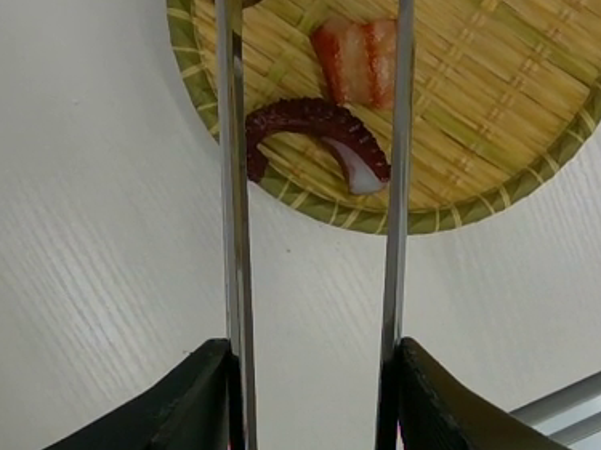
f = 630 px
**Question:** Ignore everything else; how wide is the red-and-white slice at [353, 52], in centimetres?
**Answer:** around 2.8 centimetres

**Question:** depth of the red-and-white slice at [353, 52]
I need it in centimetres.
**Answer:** around 23.6 centimetres

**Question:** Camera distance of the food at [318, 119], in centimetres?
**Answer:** around 23.6 centimetres

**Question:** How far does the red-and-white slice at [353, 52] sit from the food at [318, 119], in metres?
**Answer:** around 0.029 metres

